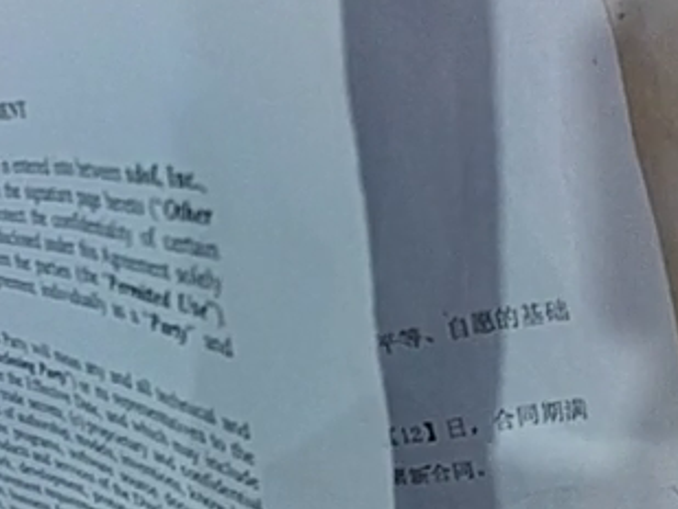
Question: Give me the range from the camera to the point at [595, 189]. Use a full sentence.
Answer: Measured from the camera, the point at [595, 189] is 11.7cm away.

Question: Give me the range from the camera to the point at [417, 5]. Use a full sentence.
Answer: Measured from the camera, the point at [417, 5] is 11.5cm away.

Question: Give me the range from the camera to the point at [630, 308]. Use a full sentence.
Answer: Measured from the camera, the point at [630, 308] is 12.0cm away.

Question: Give me the range from the camera to the point at [260, 279]. Use a full sentence.
Answer: Measured from the camera, the point at [260, 279] is 13.2cm away.

